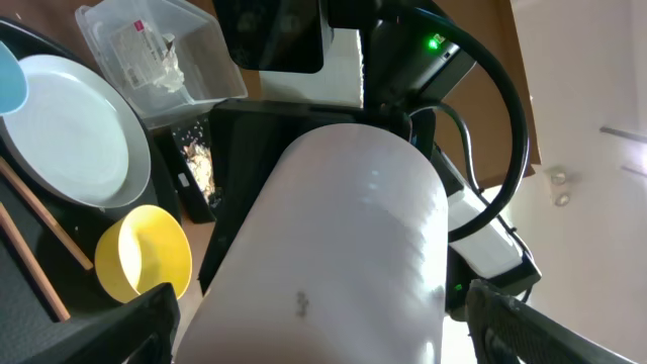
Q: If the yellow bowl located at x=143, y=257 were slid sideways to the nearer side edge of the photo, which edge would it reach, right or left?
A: Left.
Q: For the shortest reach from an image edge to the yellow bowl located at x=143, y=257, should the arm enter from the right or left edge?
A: Left.
